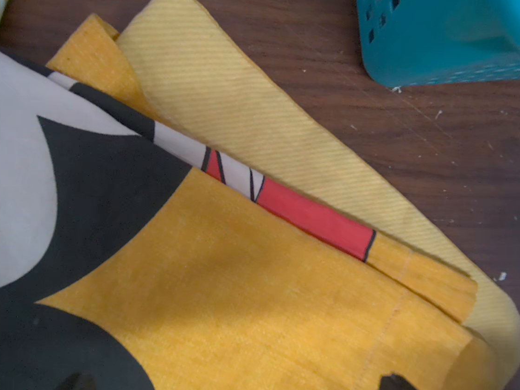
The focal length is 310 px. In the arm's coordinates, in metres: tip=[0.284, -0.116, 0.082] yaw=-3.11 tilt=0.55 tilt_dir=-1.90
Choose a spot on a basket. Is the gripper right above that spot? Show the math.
Basket: at (468, 11)
Where the gripper would land: (214, 309)
Offset right in the image ≈ 0.065 m
Offset up in the image ≈ 0.099 m
Image right, in the arm's axes = (cos(yaw), sin(yaw)) = (cos(-3.11), sin(-3.11)) = (-1.000, -0.032)
Image up, in the arm's axes = (-sin(yaw), cos(yaw)) = (0.032, -1.000)
Move = offset right × image right + offset up × image up = 0.065 × (-1.000, -0.032) + 0.099 × (0.032, -1.000) = (-0.062, -0.101) m
Target = tip + move = (0.284, -0.116) + (-0.062, -0.101) = (0.222, -0.217) m
Length of the move = √((-0.062)² + (-0.101)²) = 0.119 m
Lined up (within 0.02 m)? 0.119 ≥ 0.02, so no
